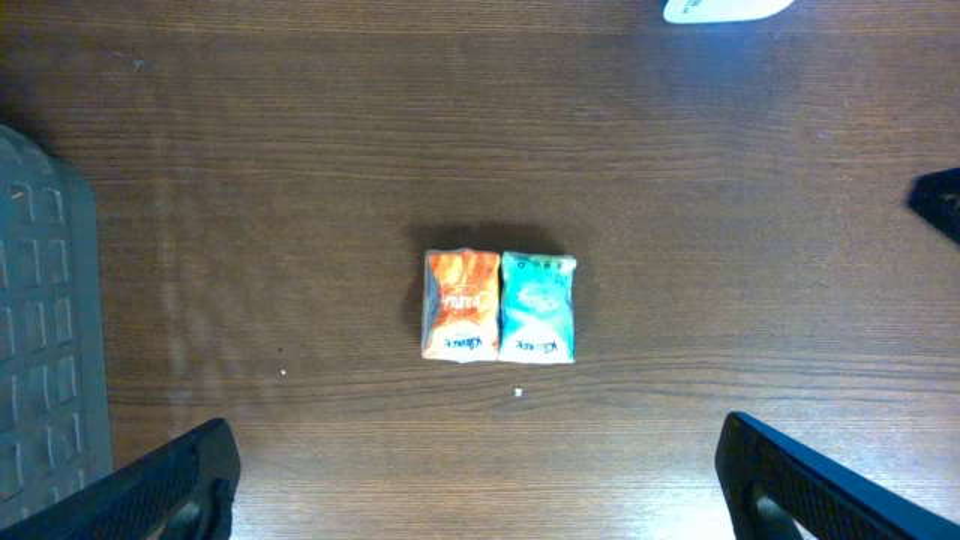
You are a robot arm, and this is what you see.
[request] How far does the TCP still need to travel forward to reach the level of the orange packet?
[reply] Close to 22.1cm.
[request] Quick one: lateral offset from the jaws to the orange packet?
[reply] Maybe 1.3cm left.
